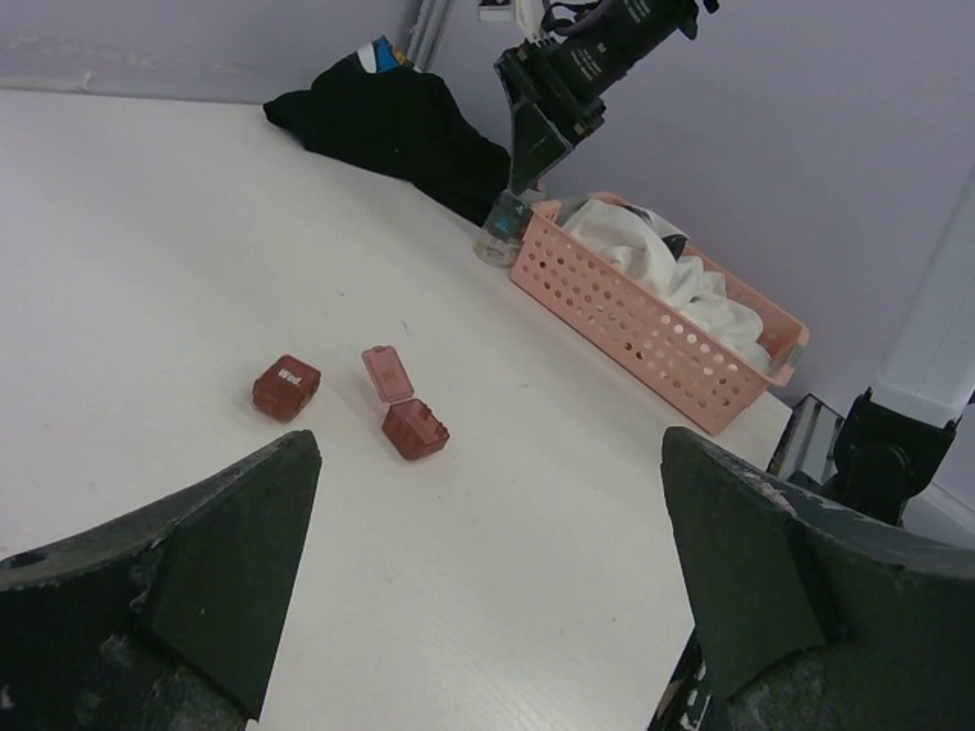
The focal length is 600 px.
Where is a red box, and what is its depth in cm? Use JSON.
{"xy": [282, 392], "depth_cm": 35.6}
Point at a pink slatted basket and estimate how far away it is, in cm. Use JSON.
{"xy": [695, 372], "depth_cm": 56.1}
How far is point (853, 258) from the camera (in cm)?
67.8
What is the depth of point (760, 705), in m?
0.095
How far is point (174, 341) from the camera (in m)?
0.379
